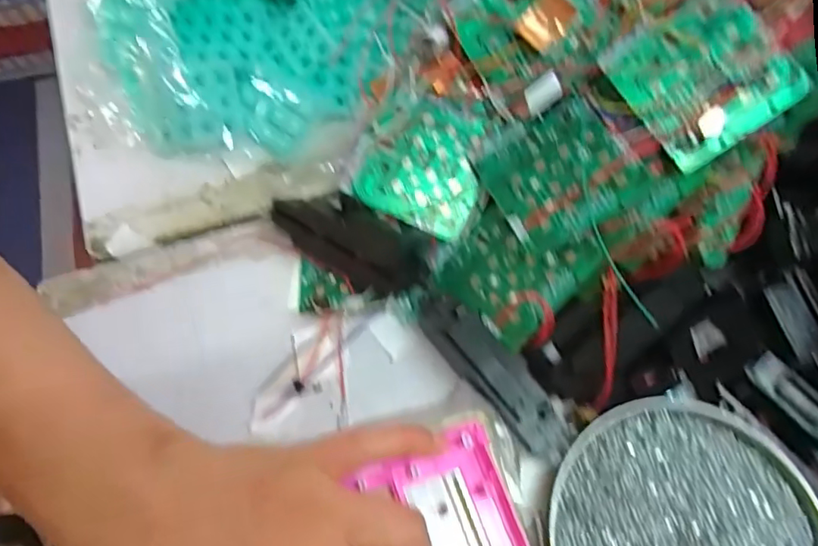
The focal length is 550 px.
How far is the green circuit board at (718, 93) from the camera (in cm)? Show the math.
Edge pixels: (636, 118), (764, 24)
Real span ≈ 8.0 cm
Apparent span = sqrt((764 - 636)^2 + (118 - 24)^2) = 159 px
Depth = focal length * real span / apparent span = 550 * 8.0 / 159 = 27.7 cm
